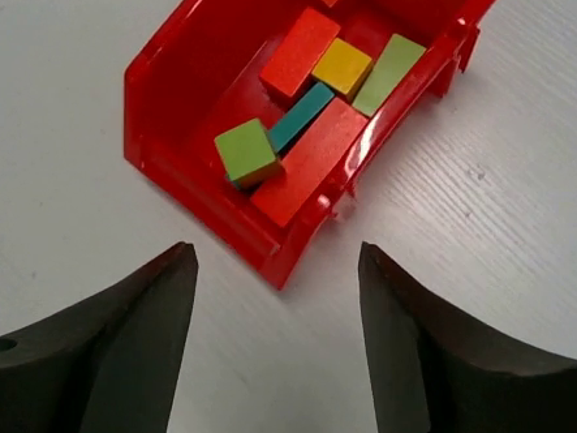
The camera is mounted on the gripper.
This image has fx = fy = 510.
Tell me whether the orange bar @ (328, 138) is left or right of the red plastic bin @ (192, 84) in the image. Right.
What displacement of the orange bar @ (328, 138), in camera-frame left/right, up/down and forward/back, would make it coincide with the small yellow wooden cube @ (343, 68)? 1 cm to the right, 4 cm up, 0 cm forward.
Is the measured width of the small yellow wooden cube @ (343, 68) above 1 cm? Yes.
